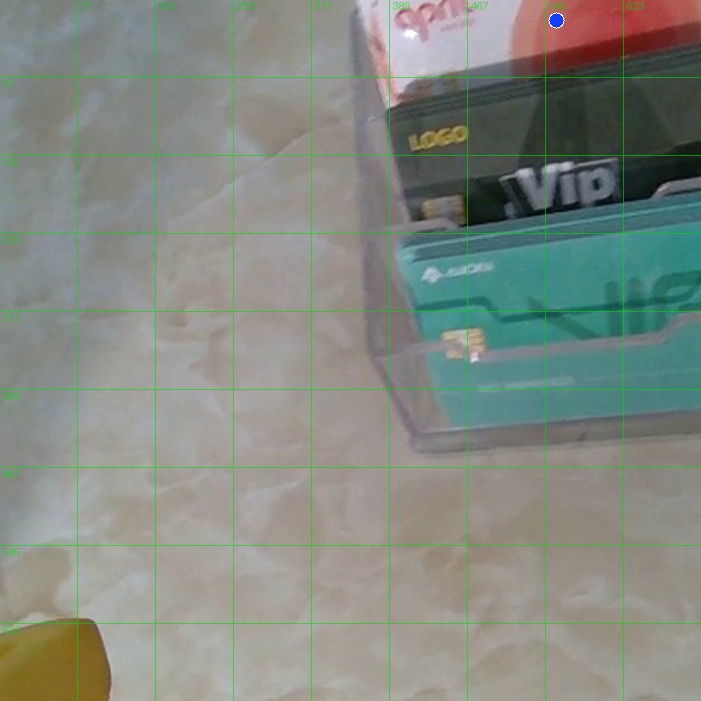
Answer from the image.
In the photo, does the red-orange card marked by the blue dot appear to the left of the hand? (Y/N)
N.
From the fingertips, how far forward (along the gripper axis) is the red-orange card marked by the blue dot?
Approximately 130 mm.
